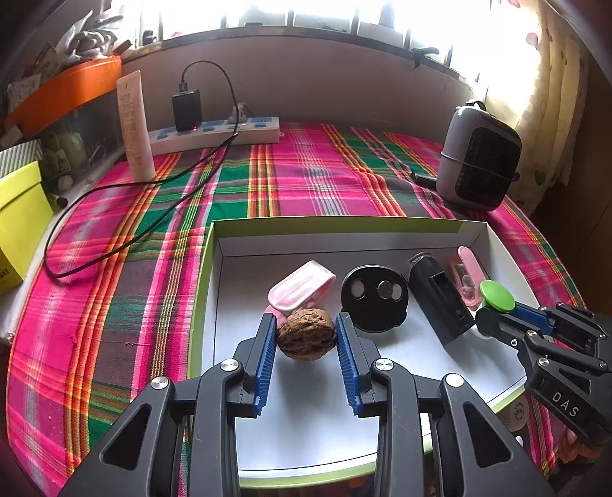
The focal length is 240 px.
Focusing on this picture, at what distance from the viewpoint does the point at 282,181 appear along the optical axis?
9.71 inches

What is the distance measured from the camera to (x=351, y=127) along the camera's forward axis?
1.418 ft

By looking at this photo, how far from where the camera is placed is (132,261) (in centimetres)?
15.9

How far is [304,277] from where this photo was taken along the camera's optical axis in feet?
0.438

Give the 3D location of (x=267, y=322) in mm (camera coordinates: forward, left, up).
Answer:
(107, 18, -29)

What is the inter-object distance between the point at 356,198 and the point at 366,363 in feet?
0.628

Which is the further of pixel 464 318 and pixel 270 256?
pixel 270 256

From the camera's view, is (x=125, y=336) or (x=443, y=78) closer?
(x=125, y=336)

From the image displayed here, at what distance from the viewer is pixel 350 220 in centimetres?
16.0

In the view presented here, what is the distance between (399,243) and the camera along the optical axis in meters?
0.180

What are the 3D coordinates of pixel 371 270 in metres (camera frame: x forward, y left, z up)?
(0.139, -0.039, -0.006)

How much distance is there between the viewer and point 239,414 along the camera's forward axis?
6.4 cm

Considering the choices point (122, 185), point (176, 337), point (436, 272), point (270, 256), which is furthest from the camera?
point (122, 185)

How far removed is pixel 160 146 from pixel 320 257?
1.060 ft

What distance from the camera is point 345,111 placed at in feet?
1.473

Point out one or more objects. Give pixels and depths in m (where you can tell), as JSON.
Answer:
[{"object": "black rectangular case", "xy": [440, 298], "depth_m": 0.138}, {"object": "white tube", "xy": [136, 126], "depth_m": 0.189}, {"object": "brown walnut", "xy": [307, 333], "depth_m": 0.107}, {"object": "black cable", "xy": [126, 246]}, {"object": "pink clip", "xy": [302, 287], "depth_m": 0.129}, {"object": "round black disc", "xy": [375, 298], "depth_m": 0.134}]

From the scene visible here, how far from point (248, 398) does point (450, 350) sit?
0.443ft

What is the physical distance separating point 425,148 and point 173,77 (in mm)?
557
